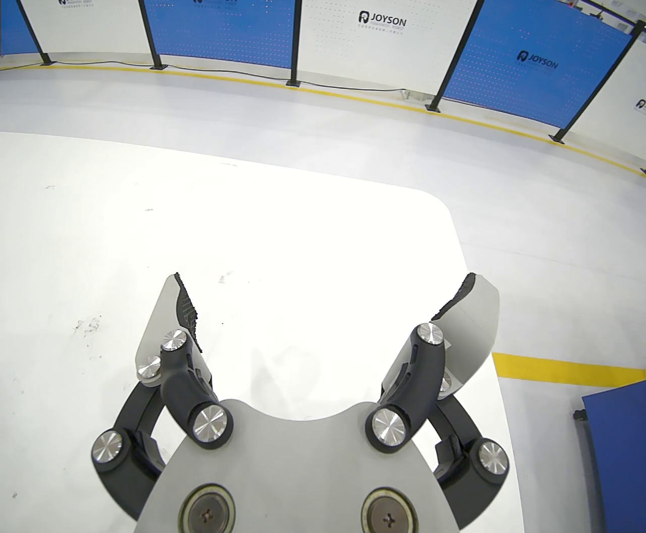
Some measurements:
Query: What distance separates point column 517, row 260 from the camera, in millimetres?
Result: Point column 517, row 260 sits about 1274 millimetres away.
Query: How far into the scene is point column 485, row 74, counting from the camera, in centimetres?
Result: Approximately 202.8 centimetres.
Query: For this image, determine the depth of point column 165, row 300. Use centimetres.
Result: Depth: 9.4 centimetres.
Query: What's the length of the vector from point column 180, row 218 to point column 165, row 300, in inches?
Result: Best guess: 10.4 inches.
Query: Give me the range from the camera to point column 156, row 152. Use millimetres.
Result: Approximately 402 millimetres.
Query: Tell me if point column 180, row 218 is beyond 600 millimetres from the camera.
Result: No
